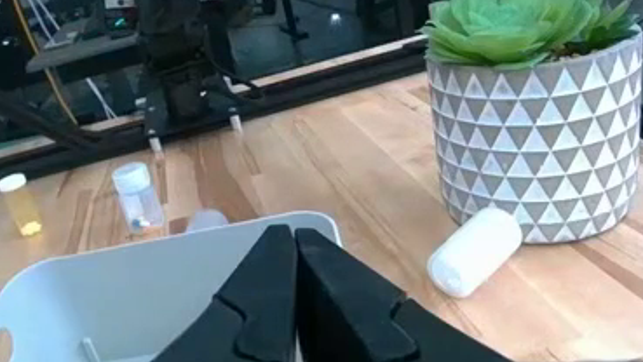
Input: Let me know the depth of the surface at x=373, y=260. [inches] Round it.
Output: About 17 inches
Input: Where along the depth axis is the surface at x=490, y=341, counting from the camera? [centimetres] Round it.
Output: About 34 centimetres
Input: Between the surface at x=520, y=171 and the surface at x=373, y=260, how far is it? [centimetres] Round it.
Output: About 12 centimetres
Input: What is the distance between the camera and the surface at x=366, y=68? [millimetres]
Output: About 818 millimetres
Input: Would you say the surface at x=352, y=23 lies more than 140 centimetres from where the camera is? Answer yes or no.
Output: Yes
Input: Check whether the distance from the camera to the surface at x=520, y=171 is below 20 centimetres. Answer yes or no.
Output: No
